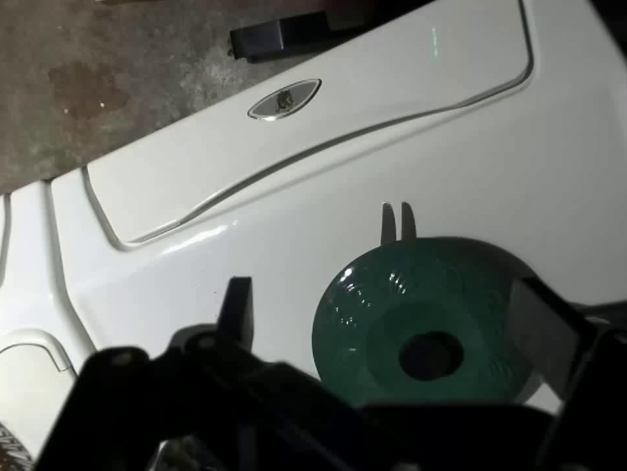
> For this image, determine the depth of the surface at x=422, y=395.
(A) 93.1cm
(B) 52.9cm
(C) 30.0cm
B
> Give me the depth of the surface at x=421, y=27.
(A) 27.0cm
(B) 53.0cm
B
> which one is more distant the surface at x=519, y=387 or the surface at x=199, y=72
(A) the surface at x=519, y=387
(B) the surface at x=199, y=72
B
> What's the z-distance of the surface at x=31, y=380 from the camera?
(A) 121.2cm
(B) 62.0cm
B
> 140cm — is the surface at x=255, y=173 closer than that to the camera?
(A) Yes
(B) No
A
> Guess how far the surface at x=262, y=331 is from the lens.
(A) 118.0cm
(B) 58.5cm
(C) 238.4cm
B
